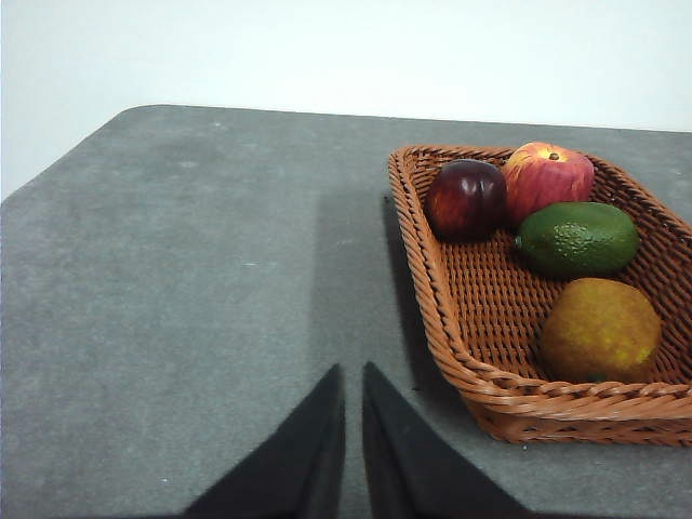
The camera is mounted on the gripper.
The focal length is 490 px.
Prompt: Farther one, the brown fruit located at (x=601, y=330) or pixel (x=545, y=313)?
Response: That's pixel (x=545, y=313).

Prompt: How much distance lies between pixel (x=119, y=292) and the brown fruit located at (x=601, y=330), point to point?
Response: That's roughly 29.7 centimeters.

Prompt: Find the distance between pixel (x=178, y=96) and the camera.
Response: That's 68.5 centimeters.

